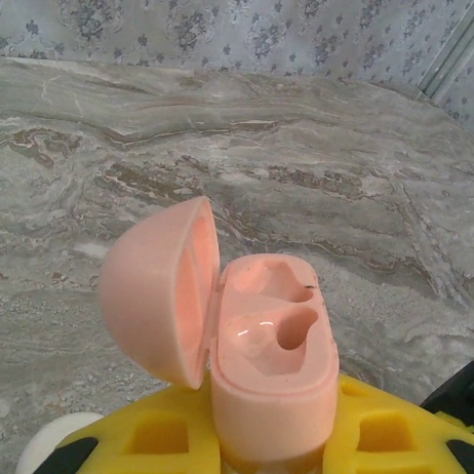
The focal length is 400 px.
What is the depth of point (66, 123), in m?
0.355
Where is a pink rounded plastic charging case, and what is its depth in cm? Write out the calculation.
Pixel: (270, 349)
Edge pixels: (136, 224), (332, 429)
Apparent size = sqrt((332 - 136)^2 + (429 - 224)^2) = 284 px
Real size: about 4.6 cm
Depth = focal length * real size / apparent size = 400 * 4.6 / 284 = 6.5 cm
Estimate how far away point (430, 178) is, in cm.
54.0
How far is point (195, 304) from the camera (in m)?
0.072
